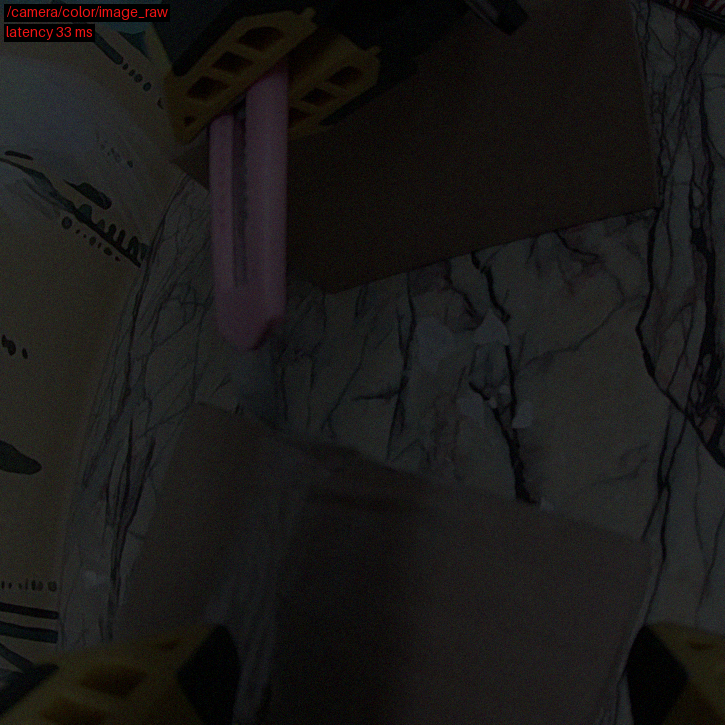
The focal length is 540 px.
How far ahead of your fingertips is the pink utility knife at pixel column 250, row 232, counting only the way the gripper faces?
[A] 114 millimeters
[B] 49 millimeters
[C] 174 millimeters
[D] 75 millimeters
[D]
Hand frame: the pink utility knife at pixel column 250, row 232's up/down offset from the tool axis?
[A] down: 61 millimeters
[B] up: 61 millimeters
[B]
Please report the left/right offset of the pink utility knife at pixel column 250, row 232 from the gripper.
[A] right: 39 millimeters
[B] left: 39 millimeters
[B]
